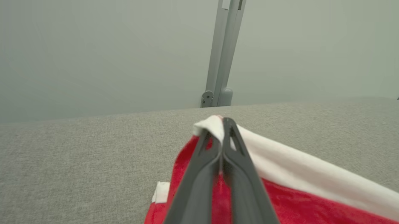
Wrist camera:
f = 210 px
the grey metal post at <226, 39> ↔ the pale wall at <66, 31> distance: 37 cm
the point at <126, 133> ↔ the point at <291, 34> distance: 55 cm
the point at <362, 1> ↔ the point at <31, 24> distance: 86 cm
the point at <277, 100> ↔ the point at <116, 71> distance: 53 cm
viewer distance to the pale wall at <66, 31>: 44 cm
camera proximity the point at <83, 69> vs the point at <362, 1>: the point at <83, 69>
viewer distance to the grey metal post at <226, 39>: 55 cm
